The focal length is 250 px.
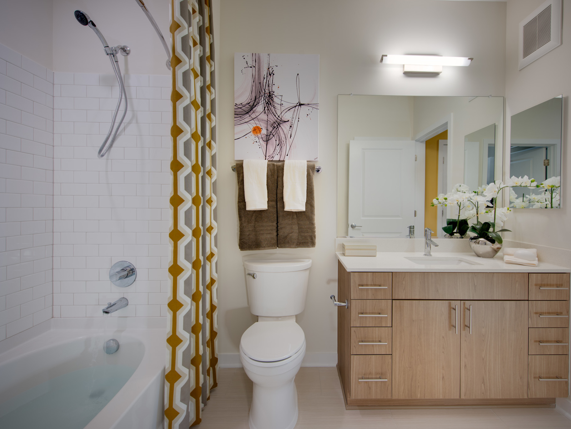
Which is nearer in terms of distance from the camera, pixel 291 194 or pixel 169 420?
pixel 169 420

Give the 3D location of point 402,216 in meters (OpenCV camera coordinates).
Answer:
(0.84, 0.01, 1.78)

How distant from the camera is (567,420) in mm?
1325

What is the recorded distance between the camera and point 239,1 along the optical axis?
1.76 m

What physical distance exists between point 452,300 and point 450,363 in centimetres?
34

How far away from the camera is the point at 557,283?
130 cm

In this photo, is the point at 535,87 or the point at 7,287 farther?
the point at 535,87

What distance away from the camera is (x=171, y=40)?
1064 mm

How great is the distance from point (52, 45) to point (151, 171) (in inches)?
34.3

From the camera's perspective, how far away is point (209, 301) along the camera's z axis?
1531 millimetres

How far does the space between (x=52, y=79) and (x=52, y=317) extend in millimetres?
1327

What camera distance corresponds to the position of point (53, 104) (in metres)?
1.43

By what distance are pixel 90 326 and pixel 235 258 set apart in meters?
0.89

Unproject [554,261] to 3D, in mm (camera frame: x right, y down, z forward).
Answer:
(1515, 265, 1382)

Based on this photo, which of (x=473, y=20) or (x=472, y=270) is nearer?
(x=472, y=270)

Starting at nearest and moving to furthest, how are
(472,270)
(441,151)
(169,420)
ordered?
(169,420)
(472,270)
(441,151)

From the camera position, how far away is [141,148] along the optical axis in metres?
1.48

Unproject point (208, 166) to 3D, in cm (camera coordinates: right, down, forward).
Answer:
(-45, -28, 149)

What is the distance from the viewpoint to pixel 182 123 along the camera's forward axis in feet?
3.53

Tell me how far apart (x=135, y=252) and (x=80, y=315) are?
0.46m

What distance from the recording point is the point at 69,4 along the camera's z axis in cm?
145

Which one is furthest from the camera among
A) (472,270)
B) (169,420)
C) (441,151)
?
(441,151)

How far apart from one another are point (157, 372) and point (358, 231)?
1397 mm
